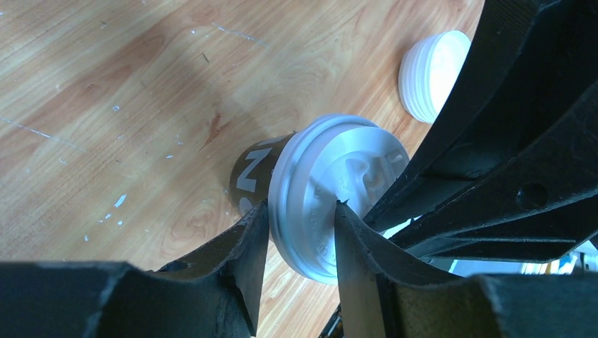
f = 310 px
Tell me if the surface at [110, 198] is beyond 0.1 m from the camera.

Yes

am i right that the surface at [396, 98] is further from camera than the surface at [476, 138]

Yes

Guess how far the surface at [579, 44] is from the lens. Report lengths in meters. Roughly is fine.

Around 0.09 m

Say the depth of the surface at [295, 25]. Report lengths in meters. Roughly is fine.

Around 0.24 m

